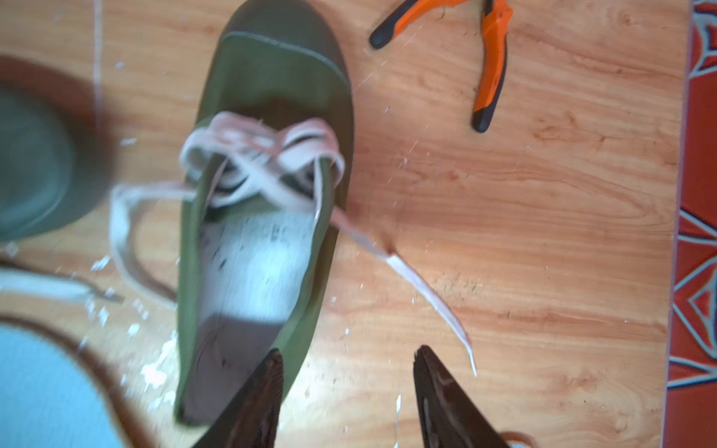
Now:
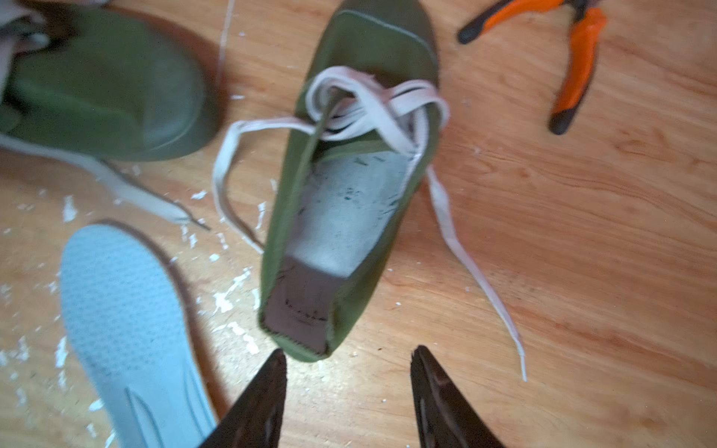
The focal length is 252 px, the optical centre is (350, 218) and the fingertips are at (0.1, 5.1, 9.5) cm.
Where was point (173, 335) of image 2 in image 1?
[98, 429]
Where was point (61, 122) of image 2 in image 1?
out of view
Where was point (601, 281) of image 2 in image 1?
[533, 266]
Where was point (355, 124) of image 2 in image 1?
[246, 183]
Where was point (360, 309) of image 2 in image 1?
[304, 350]
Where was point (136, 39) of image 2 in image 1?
out of view
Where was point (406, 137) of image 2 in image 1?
[298, 197]
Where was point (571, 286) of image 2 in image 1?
[508, 276]
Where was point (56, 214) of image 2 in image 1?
out of view
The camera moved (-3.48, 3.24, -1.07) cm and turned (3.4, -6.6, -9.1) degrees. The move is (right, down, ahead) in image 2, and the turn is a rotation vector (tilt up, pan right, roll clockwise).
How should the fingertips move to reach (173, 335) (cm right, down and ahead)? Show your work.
In image 1: (98, 429)
Lens distortion: small
Without the rotation = (98, 429) rotated by (-3.4, 6.6, 9.1) degrees = (113, 392)
Shift in x = 113 - 173 = -60 px
Pixels from centre = 113 - 350 = -237 px
Depth = (focal length * move right - pixels from centre * move ahead) / shift = (252 * (-3.48) - (-237) * (-1.07)) / (-60) = (-876.96 - 253.59) / (-60) = -1130.55 / (-60) = 18.8 cm
Right of the camera ≈ -13.2 cm
Down from the camera ≈ 8.2 cm
From the fingertips = (right, down, depth) - fingertips = (-13.2, 8.2, 18.8) - (0.1, 5.1, 9.5) = (-13.3, 3.1, 9.3) cm
Between the fingers? no
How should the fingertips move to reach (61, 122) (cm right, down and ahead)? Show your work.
In image 1: out of view, so can't triangulate
Depth ≈ 16.5 cm
Right of the camera ≈ -19.1 cm
Down from the camera ≈ -5.9 cm
From the fingertips = (right, down, depth) - fingertips = (-19.1, -5.9, 16.5) - (0.1, 5.1, 9.5) = (-19.2, -11.0, 7.0) cm
Between the fingers? no
